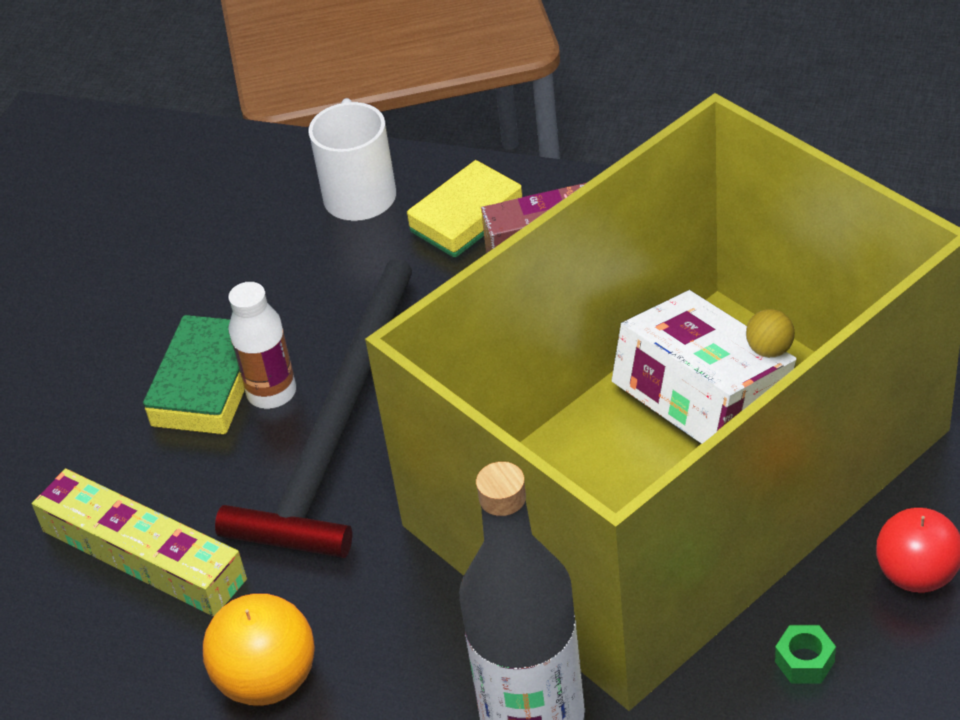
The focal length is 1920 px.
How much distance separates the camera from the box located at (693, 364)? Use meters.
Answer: The estimated depth of the box located at (693, 364) from the camera is 1.56 m.
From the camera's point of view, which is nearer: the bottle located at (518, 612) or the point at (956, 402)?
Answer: For the bottle located at (518, 612) versus the point at (956, 402), closer to the camera is the bottle located at (518, 612).
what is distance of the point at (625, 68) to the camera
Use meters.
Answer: The estimated depth of the point at (625, 68) from the camera is 3.29 m.
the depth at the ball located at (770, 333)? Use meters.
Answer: The image puts the ball located at (770, 333) at a depth of 1.55 m.
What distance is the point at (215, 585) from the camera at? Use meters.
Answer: Along the camera's viewing axis, the point at (215, 585) is 1.51 m out.
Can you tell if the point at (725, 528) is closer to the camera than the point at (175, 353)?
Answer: yes
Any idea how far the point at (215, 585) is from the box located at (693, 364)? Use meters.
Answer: Straight-line distance, the point at (215, 585) to the box located at (693, 364): 0.42 m.
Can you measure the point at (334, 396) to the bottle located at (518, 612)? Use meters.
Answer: Between the point at (334, 396) and the bottle located at (518, 612), the distance is 0.44 m.
